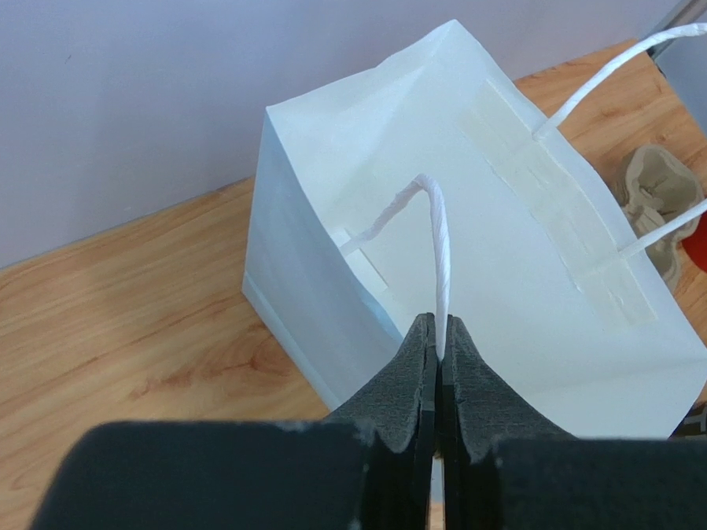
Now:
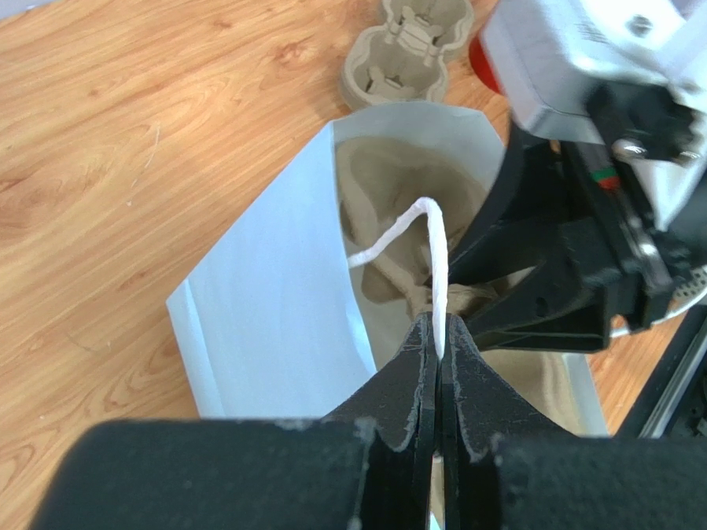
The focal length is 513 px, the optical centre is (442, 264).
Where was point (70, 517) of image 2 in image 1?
on the gripper
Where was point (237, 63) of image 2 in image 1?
hidden
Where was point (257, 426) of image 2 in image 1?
on the gripper
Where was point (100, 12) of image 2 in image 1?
hidden
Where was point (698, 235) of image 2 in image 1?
out of view
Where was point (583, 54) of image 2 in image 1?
out of view
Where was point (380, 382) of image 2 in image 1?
on the gripper
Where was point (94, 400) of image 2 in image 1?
out of view
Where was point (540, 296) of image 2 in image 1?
out of view
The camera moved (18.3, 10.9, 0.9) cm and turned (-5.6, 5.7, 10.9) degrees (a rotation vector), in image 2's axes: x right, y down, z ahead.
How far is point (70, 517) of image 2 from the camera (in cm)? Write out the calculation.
Match in image 1: it moves with the camera, so can't triangulate
Depth by eye ≈ 3.0 cm
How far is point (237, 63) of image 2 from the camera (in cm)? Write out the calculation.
Match in image 1: hidden, so can't triangulate
Depth by eye ≈ 53.0 cm
